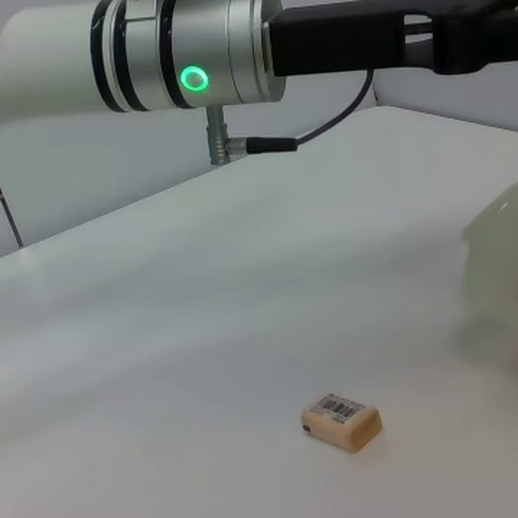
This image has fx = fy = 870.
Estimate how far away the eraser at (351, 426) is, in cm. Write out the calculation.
Actual size ≈ 3.6 cm
Edge pixels: (304, 410), (378, 435)
Size in pixels = sqrt((378 - 304)^2 + (435 - 410)^2) = 78 px
Distance from the camera = focal length * actual size / size in pixels = 870 * 3.6 / 78 = 40.2 cm
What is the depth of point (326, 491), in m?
0.388
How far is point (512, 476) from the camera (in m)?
0.362
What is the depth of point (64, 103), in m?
0.443
